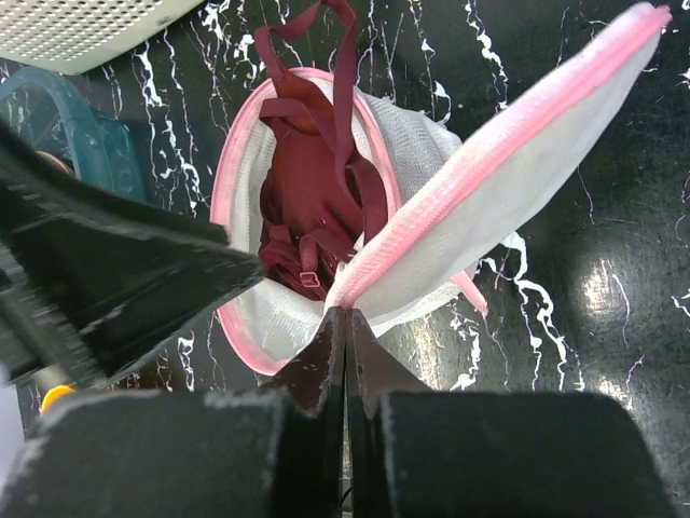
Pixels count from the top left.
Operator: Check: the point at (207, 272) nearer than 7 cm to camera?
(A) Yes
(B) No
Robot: B
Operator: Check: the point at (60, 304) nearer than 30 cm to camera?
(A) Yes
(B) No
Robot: A
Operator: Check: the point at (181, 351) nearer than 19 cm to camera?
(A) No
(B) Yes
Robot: A
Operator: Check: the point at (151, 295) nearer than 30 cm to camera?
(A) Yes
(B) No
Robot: A
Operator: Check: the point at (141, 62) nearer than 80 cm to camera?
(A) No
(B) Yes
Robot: B
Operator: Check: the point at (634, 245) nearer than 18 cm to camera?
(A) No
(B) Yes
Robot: A
